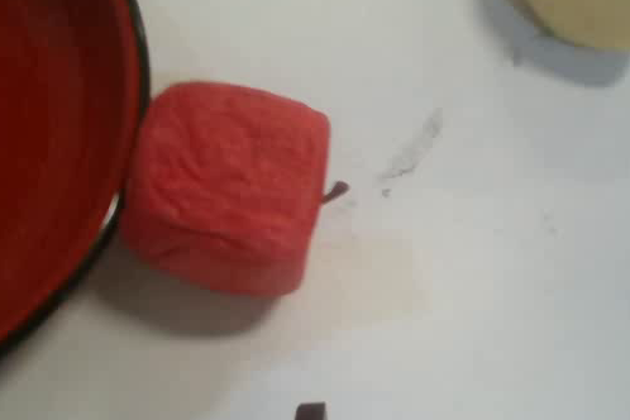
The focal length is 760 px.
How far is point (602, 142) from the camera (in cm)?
34.8
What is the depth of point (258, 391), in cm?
27.9
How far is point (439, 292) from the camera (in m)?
0.308
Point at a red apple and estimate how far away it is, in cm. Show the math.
Position in the image: (229, 186)
Endpoints: (204, 287), (263, 91)
Span in the image = √((263 − 204)² + (287 − 91)²) = 205 px
Physical span ≈ 6.8 cm
Distance from the camera = focal length × physical span ÷ span in the image = 760 × 6.8 ÷ 205 = 25.2 cm
